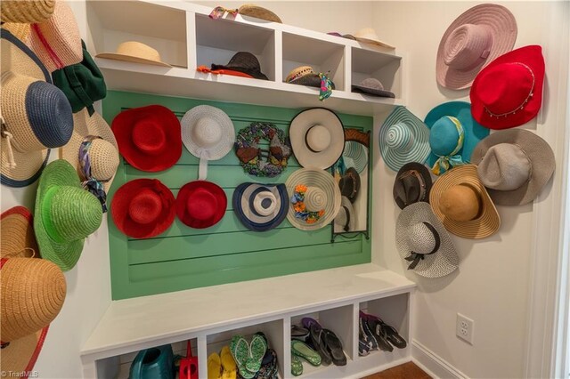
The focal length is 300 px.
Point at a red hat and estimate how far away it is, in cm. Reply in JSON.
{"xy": [509, 89], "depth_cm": 120.5}
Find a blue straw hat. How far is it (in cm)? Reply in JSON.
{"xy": [452, 135], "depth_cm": 140.4}
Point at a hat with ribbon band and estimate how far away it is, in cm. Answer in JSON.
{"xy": [425, 242], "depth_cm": 154.6}
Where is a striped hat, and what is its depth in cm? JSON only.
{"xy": [403, 139], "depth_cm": 164.8}
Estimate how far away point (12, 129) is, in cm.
75.0
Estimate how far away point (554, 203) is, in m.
1.173
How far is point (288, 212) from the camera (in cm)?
185.1
